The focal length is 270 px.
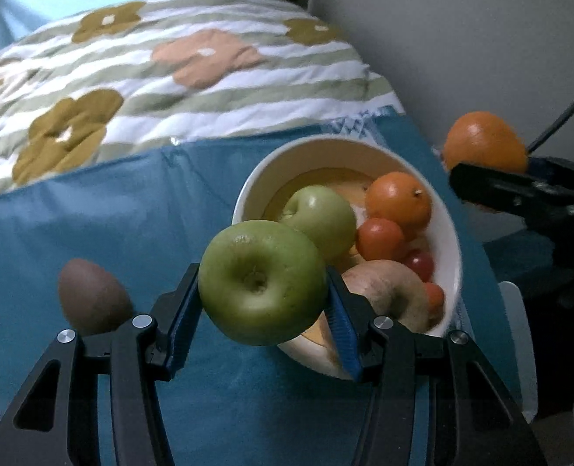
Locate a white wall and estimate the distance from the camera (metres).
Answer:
(463, 30), 0.471 metres

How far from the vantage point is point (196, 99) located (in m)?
0.502

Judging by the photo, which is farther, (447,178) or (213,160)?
(447,178)

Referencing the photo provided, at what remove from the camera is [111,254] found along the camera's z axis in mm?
174

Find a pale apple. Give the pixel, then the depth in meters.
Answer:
(386, 282), 0.141 meters

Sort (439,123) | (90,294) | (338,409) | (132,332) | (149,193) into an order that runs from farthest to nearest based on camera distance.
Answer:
(439,123)
(149,193)
(338,409)
(90,294)
(132,332)

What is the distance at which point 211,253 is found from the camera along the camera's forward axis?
90 millimetres

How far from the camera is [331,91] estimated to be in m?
0.574

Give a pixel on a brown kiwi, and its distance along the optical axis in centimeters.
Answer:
(91, 297), 12.9 centimeters

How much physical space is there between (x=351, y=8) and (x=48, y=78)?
1.113 m

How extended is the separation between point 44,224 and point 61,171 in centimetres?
28.7

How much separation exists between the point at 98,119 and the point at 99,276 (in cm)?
46.2

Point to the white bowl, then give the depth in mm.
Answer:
(452, 240), 214 mm

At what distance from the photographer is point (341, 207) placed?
171 mm

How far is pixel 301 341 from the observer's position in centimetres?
16.1

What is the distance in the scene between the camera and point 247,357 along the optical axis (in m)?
0.170

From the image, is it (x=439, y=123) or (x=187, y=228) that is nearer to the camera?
(x=187, y=228)

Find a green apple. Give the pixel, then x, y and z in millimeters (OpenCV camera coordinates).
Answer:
[261,282], at (-8, 17, 89)

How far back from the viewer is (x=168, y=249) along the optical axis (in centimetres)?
18.7

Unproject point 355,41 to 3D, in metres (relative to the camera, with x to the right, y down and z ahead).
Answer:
(0.295, -0.751, 0.853)

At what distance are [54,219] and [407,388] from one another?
0.850ft

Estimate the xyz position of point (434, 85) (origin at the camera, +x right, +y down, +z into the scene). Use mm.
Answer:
(478, -439, 658)
